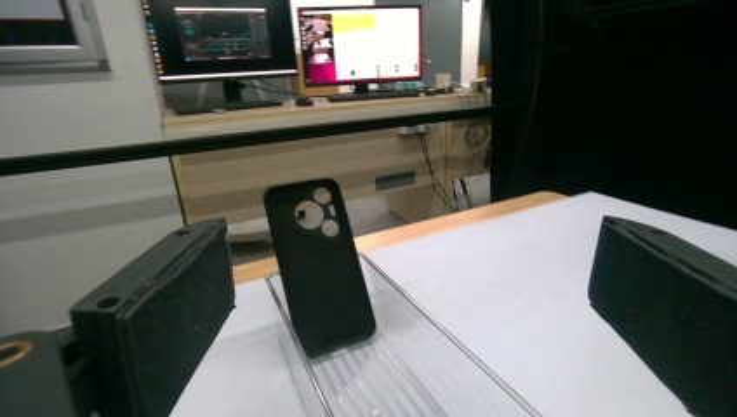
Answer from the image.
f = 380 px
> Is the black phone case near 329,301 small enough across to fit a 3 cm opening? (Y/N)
N
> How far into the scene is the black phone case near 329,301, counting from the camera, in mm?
361 mm
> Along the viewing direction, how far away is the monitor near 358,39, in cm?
181.6 cm
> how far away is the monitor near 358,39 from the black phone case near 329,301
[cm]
171.3 cm
